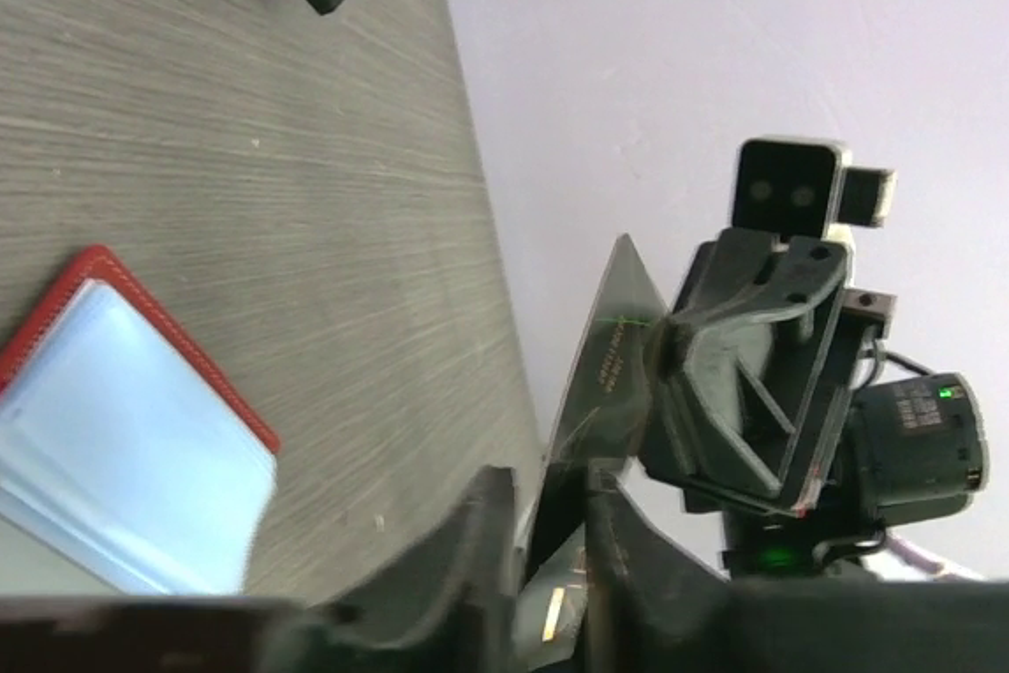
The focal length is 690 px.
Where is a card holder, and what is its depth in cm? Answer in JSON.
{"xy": [134, 460], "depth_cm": 20.7}
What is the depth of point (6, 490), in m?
0.17
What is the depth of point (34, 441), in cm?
17.8
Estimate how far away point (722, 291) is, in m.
0.24
